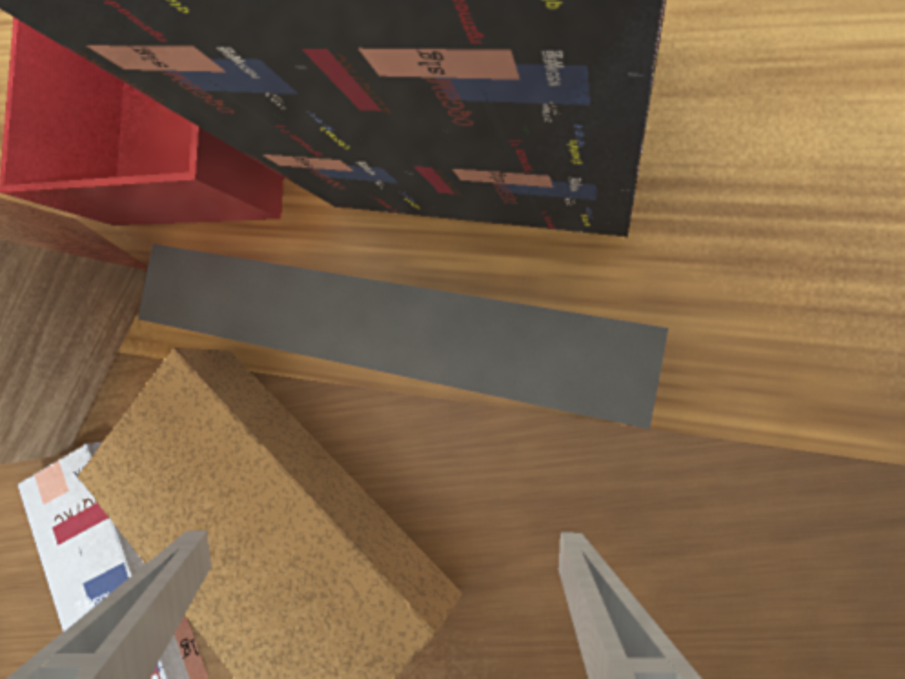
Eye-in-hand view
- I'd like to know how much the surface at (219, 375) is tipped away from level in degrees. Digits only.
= 90
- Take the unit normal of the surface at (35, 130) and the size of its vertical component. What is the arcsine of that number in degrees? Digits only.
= 0
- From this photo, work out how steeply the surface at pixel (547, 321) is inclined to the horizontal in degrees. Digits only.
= 0
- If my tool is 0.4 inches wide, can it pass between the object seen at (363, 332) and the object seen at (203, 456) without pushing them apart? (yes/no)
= no
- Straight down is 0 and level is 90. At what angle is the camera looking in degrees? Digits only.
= 15
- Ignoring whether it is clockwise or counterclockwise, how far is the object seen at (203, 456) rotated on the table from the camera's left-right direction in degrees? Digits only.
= 41
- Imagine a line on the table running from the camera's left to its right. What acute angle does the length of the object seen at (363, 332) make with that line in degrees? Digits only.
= 11
